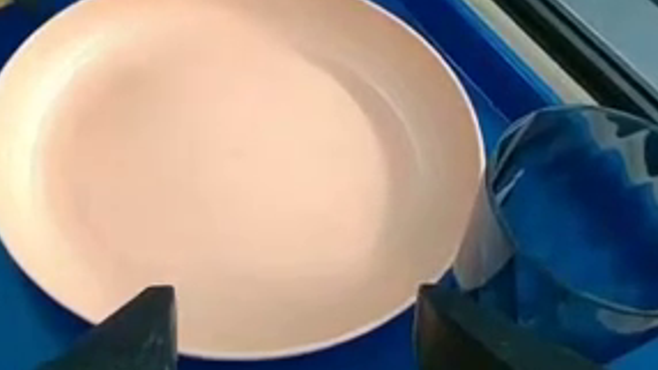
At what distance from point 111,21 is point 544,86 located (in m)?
0.25

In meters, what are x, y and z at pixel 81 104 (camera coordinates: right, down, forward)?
(-0.134, -0.044, 0.391)

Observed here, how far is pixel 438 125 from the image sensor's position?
41.4 centimetres

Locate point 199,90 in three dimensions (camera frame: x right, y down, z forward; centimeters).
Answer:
(-7.4, -5.3, 41.4)

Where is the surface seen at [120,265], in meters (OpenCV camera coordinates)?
(-0.099, 0.038, 0.344)

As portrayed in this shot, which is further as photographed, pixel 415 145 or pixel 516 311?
pixel 415 145

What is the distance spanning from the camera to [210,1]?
437 millimetres

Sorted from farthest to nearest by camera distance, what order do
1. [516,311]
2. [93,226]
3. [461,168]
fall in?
[461,168] → [93,226] → [516,311]

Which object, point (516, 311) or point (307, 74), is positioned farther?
point (307, 74)

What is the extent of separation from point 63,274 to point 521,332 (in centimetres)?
27.6

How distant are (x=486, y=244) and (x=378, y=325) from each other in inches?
2.65

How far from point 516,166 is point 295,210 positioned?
0.387 ft

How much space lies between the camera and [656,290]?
0.996 ft

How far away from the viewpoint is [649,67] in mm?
1843

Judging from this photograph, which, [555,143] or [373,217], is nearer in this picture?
[555,143]

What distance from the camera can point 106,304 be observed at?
0.32 meters

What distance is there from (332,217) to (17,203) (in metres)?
0.16

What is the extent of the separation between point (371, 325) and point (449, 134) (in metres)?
0.12

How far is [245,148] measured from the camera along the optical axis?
1.311 ft

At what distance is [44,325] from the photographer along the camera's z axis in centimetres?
32.8

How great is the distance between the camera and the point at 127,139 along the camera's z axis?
0.39m

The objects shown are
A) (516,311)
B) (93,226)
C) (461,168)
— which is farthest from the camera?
(461,168)

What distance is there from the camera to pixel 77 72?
39.9cm
